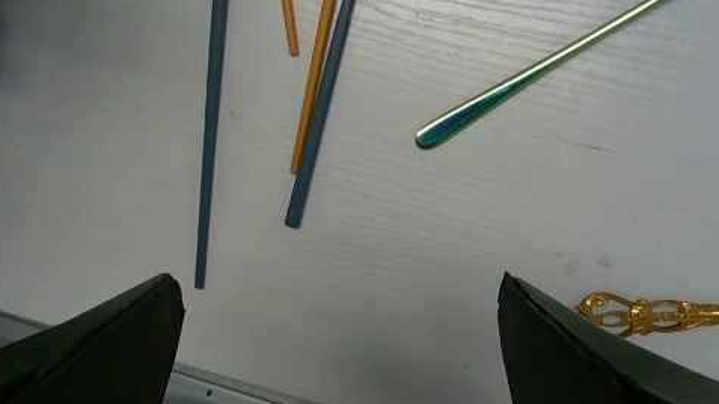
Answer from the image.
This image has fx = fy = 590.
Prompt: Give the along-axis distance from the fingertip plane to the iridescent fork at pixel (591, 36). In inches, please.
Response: Around 5.7 inches forward.

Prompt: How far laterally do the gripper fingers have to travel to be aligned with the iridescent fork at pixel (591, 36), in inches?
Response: From here, 4.1 inches right.

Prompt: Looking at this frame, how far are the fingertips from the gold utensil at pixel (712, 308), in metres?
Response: My estimate: 0.203 metres.

